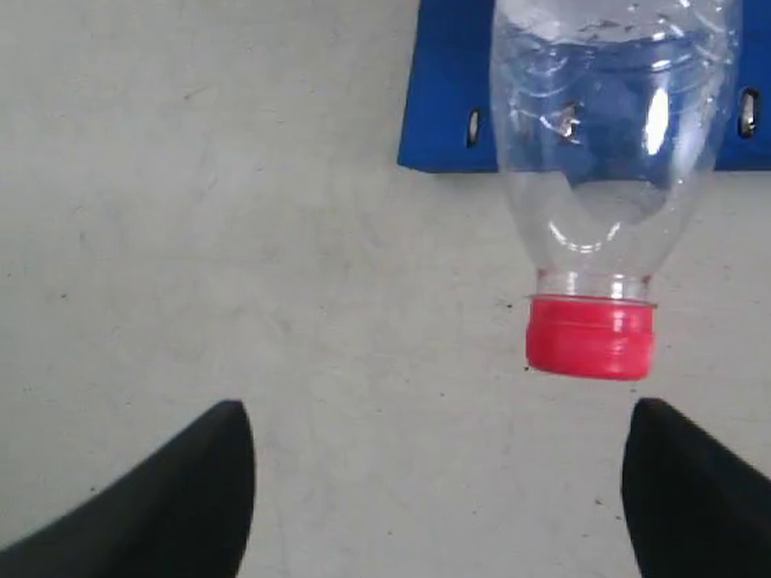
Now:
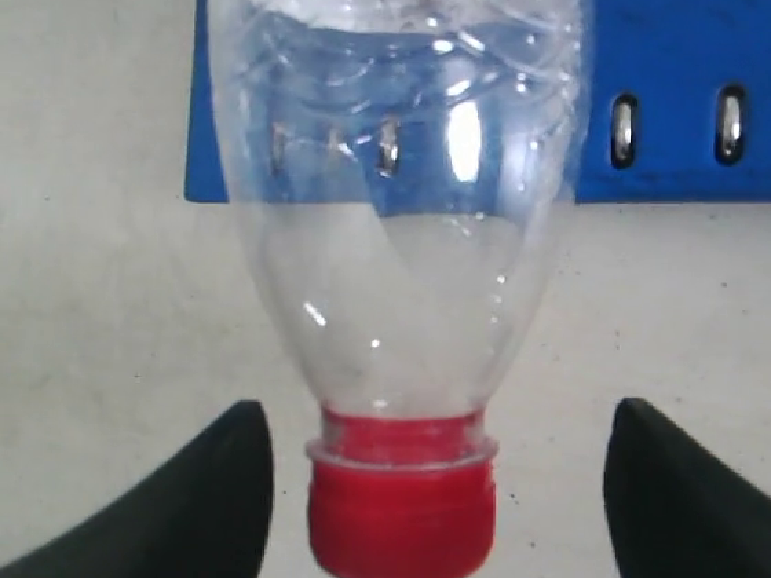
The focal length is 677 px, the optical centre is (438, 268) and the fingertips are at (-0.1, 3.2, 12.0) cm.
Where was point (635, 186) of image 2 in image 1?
[756, 150]
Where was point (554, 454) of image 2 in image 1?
[670, 357]
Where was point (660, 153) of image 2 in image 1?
out of view
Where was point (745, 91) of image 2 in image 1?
out of view
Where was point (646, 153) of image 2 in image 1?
[764, 128]
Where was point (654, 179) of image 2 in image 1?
[770, 145]
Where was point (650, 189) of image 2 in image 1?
[766, 152]
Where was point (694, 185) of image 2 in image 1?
out of view
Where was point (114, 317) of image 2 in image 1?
[309, 260]
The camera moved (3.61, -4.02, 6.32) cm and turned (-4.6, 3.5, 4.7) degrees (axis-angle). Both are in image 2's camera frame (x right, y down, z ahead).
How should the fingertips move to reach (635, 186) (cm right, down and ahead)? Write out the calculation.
Match in image 1: (756, 150)
Lens distortion: small
Without the rotation = (756, 150) rotated by (4.6, -3.5, -4.7) degrees = (700, 73)
Shift in y = 73 - 186 = -113 px
Pixels from centre = 73 - 268 = -195 px
Depth = (focal length × move down - pixels from centre × move ahead) / shift = (677 × (-4.02) - (-195) × 6.32) / (-113) = (-2721.54 - (-1232.4)) / (-113) = -1489.14 / (-113) = 13.2 cm
Right of the camera = (x - centre x) × depth / focal length = (635 - 438) × 13.2 / 677 = 3.8 cm
Down from the camera = (y - centre y) × depth / focal length = (186 - 268) × 13.2 / 677 = -1.6 cm
Offset = (right, down, depth) - fingertips = (3.8, -1.6, 13.2) - (-0.1, 3.2, 12.0) = (3.9, -4.8, 1.2) cm
Would closing now pinch that exact spot? no
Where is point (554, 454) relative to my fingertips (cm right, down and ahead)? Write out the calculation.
Match in image 1: (670, 357)
Lens distortion: small
Without the rotation = (670, 357) rotated by (4.6, -3.5, -4.7) degrees = (628, 284)
Shift in y = 284 - 454 = -170 px
Pixels from centre = 284 - 268 = 16 px
Depth = (focal length × move down - pixels from centre × move ahead) / shift = (677 × (-4.02) - 16 × 6.32) / (-170) = (-2721.54 - 101.12) / (-170) = -2822.66 / (-170) = 16.6 cm
Right of the camera = (x - centre x) × depth / focal length = (554 - 438) × 16.6 / 677 = 2.8 cm
Down from the camera = (y - centre y) × depth / focal length = (454 - 268) × 16.6 / 677 = 4.6 cm
Offset = (right, down, depth) - fingertips = (2.8, 4.6, 16.6) - (-0.1, 3.2, 12.0) = (2.9, 1.4, 4.6) cm
Would closing now pinch that exact spot? no
